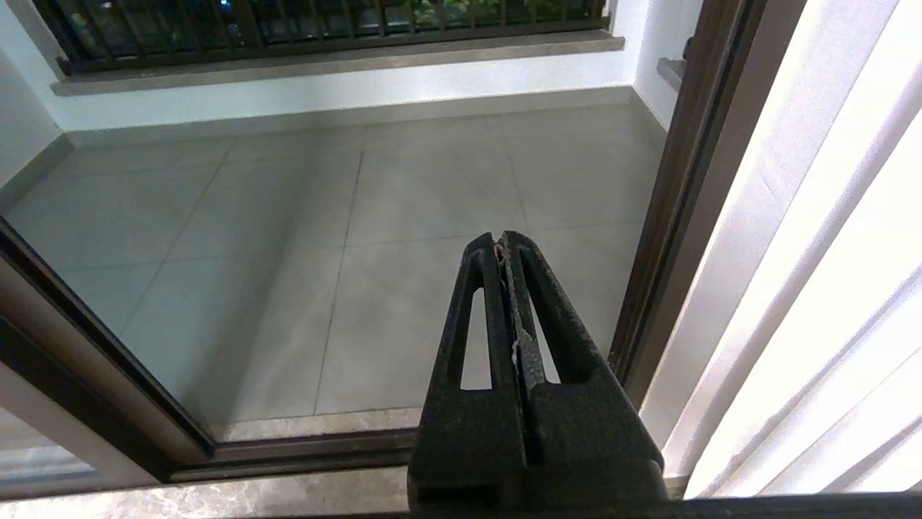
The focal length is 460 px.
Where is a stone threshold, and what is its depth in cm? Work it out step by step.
Pixel: (580, 42)
Endpoints: (51, 86), (623, 38)
Size in the image = √((623 − 51)² + (86 − 38)²) = 574 px
Actual size ≈ 252.9 cm
Depth = focal length × actual size / size in the image = 460 × 252.9 / 574 = 202.7 cm
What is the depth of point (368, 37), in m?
2.09
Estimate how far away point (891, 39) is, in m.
0.33
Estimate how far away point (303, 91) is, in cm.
210.6
